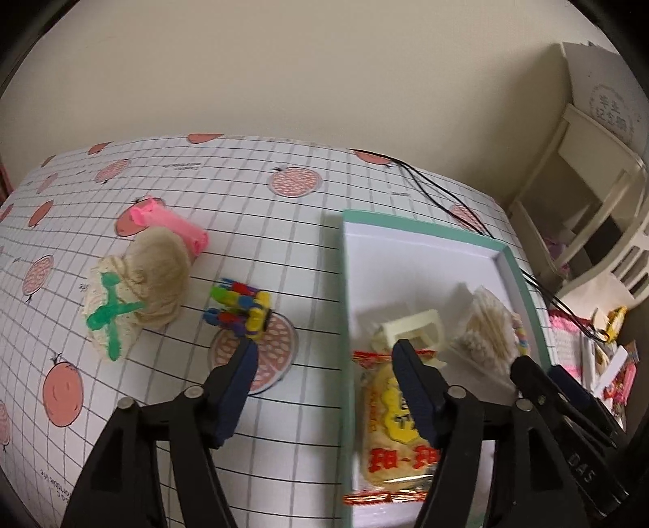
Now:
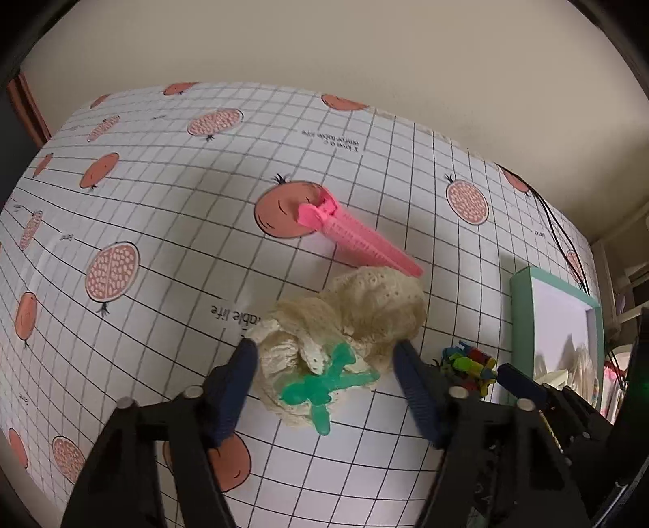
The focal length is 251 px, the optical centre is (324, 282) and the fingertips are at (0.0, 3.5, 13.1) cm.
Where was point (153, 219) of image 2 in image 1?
[63, 239]
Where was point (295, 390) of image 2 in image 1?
[94, 317]
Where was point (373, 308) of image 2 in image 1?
[142, 254]
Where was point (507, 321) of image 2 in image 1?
[328, 271]
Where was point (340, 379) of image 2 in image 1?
[118, 306]
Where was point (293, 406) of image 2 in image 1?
[96, 333]
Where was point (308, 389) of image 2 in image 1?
[102, 316]
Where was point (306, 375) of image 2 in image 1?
[100, 306]
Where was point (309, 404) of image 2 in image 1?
[107, 333]
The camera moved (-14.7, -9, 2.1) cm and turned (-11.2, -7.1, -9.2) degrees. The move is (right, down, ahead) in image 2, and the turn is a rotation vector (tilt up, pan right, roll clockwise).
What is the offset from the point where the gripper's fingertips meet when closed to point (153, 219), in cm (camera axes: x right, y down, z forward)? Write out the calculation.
Match in image 1: (63, 239)
Lens distortion: too large to triangulate
Depth ≈ 18.5 cm
Right of the camera ≈ -15.7 cm
Down from the camera ≈ -5.7 cm
Offset = (right, down, depth) - fingertips = (-15.7, -5.7, 18.5) - (0.0, 3.5, 13.1) = (-15.7, -9.2, 5.4) cm
Between the fingers? no
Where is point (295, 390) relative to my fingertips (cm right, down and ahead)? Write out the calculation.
Match in image 1: (94, 317)
Lens distortion: noticeable, but triangulation still works here
Without the rotation = (94, 317) rotated by (11.2, 7.1, 9.2) degrees = (146, 235)
Parallax in y = 235 - 390 = -155 px
Pixels from centre = 235 - 282 = -47 px
Depth = (focal length * move down - pixels from centre * move ahead) / parallax = (251 * (-9) - (-47) * 2.1) / (-155) = (-2259 - (-98.7)) / (-155) = -2160.3 / (-155) = 13.9 cm
Right of the camera ≈ -1.7 cm
Down from the camera ≈ 6.4 cm
Offset = (right, down, depth) - fingertips = (-1.7, 6.4, 13.9) - (0.0, 3.5, 13.1) = (-1.7, 2.9, 0.8) cm
Between the fingers? no
